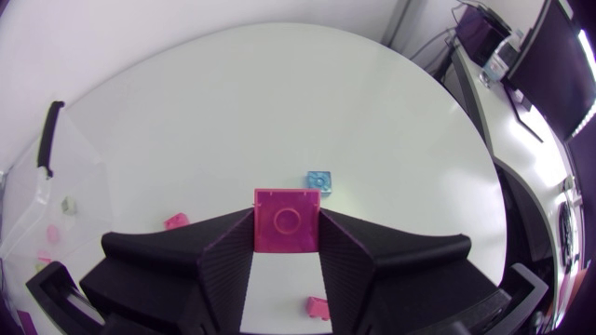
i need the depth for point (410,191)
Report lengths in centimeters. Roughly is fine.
approx. 30cm
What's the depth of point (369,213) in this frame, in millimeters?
approx. 286mm
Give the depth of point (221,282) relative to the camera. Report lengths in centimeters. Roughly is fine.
approx. 5cm
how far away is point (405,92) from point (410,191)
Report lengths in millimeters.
approx. 234mm
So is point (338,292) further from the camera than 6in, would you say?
nope
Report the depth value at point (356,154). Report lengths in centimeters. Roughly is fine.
approx. 33cm
